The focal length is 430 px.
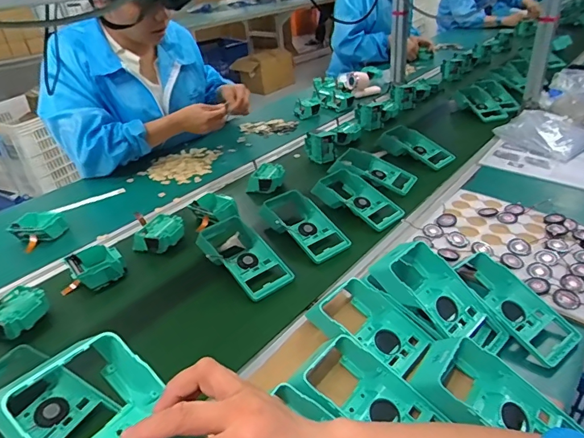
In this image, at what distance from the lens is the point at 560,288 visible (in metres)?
0.615

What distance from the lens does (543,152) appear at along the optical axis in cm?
102.6

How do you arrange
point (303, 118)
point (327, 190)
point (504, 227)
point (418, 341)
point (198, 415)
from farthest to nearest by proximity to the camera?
point (303, 118)
point (327, 190)
point (504, 227)
point (418, 341)
point (198, 415)

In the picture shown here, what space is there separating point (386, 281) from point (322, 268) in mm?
186

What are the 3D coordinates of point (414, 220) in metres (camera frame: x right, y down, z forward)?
(0.239, 0.003, 0.816)

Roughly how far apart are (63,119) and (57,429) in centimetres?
79.6

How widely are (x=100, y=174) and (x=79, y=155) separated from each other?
0.217 ft

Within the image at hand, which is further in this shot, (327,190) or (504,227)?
(327,190)

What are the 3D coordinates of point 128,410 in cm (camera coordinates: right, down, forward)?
(-12.6, 14.8, 33.9)

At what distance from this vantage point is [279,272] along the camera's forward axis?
727 mm

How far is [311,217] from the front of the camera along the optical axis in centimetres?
84.6

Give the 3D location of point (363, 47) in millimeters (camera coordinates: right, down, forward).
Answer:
(334, -792, 1951)

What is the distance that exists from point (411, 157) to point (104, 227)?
2.466 feet

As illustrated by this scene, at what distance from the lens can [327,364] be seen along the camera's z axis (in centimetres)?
54.7

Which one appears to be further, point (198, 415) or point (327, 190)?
point (327, 190)

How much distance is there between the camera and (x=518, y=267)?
0.665 metres

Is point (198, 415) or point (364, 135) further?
point (364, 135)

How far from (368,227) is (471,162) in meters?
0.368

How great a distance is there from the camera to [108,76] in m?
1.083

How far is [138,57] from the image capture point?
111.6cm

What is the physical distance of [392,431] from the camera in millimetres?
335

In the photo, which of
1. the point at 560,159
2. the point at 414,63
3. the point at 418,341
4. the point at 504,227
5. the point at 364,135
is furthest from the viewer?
the point at 414,63

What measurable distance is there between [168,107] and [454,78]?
1.137m
